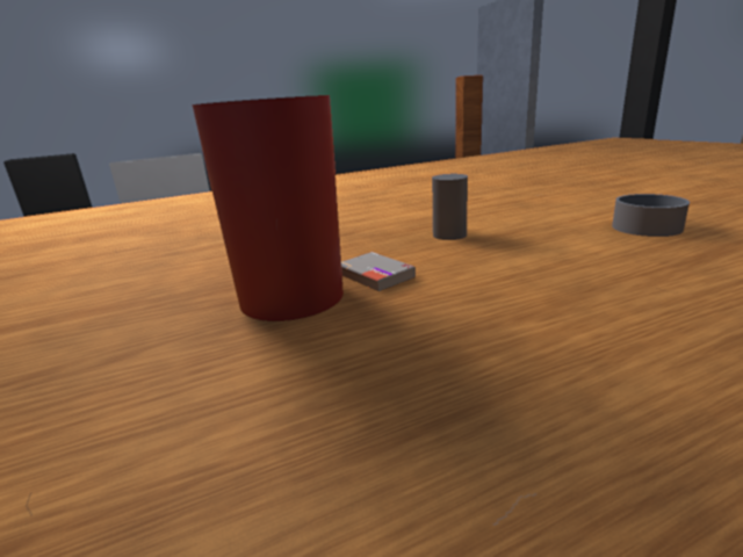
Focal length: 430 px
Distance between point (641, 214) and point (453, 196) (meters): 0.17
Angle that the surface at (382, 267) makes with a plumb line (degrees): 90
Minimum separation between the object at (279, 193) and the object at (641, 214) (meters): 0.28
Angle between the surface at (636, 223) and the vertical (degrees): 0
